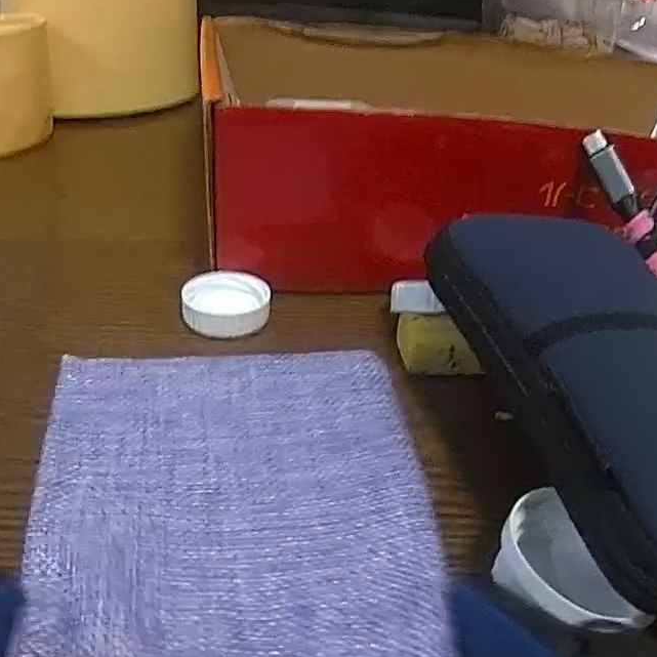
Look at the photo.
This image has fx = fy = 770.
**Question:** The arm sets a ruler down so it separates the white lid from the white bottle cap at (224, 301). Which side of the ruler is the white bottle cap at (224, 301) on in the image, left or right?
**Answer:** Left.

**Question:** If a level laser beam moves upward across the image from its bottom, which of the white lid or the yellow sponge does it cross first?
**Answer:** The white lid.

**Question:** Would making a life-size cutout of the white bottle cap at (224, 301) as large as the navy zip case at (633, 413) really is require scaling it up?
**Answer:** Yes.

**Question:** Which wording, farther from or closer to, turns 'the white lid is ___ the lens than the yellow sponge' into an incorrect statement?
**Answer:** Farther from.

